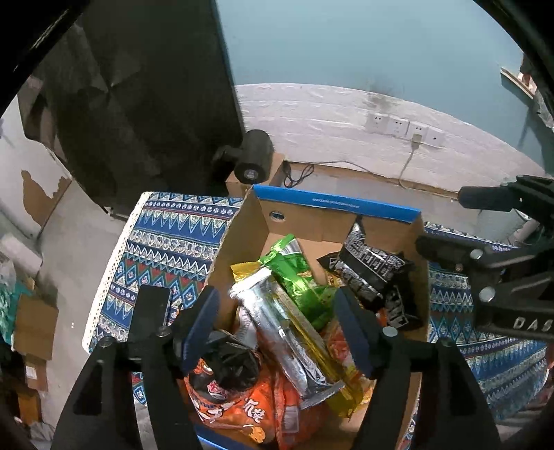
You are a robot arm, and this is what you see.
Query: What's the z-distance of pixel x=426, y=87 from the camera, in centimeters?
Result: 45.6 centimeters
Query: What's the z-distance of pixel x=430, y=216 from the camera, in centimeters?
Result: 76.1 centimeters
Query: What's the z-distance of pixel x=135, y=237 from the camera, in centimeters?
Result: 37.5 centimeters
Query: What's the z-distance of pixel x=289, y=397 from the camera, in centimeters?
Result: 16.4 centimeters
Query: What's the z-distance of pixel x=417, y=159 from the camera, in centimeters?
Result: 72.2 centimeters
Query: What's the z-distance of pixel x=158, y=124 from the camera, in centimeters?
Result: 40.0 centimeters
